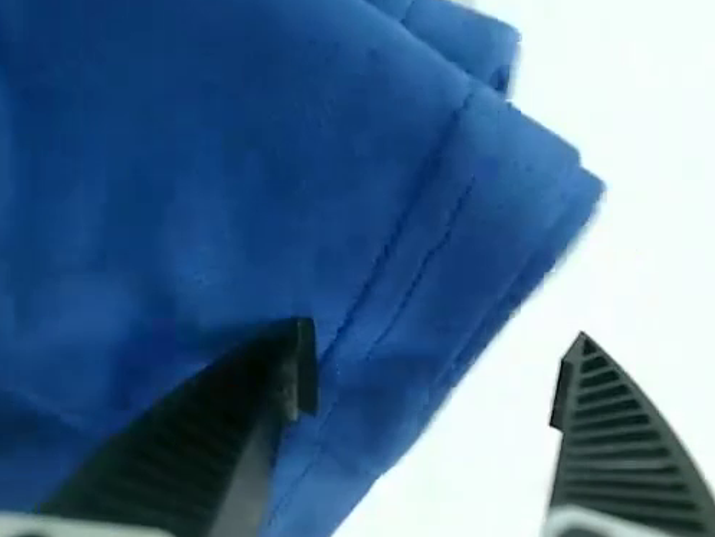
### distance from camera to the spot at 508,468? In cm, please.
16

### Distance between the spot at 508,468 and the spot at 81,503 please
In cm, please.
11

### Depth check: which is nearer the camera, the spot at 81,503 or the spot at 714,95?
spot at 81,503

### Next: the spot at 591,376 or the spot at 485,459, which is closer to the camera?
spot at 591,376

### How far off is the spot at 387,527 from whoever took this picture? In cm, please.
17

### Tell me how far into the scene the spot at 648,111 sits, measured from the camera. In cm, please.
14

